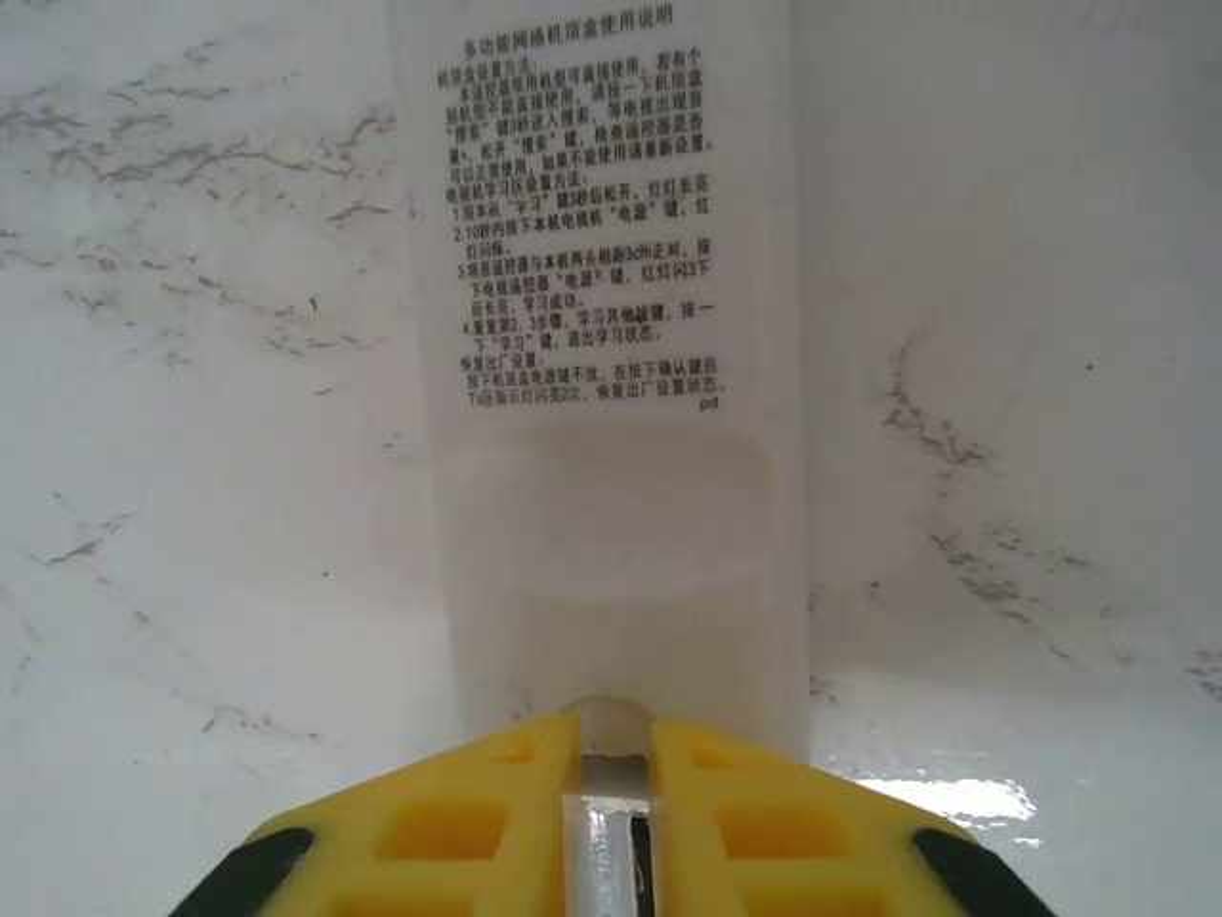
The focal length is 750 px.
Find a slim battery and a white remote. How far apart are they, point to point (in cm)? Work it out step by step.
Slim battery: pixel (615, 774), depth ≈ 9.6 cm
White remote: pixel (592, 495), depth ≈ 9.1 cm
Offset across the image ≈ 3.6 cm
Depth offset = 9.6 - 9.1 = 0.5 cm
Total distance = √(offset across the image² + depth offset²) = √(3.6² + 0.5²) = 3.6 cm
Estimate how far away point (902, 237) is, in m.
0.096
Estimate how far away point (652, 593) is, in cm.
9.1
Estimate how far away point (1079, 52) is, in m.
0.088
